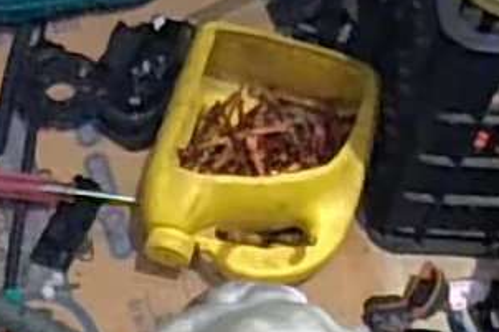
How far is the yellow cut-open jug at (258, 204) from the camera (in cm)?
86.8
